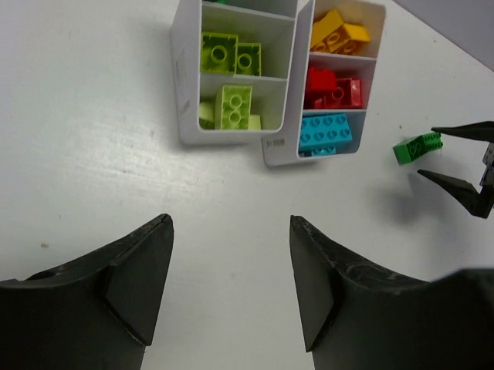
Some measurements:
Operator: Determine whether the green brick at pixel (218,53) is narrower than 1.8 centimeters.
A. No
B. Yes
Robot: A. No
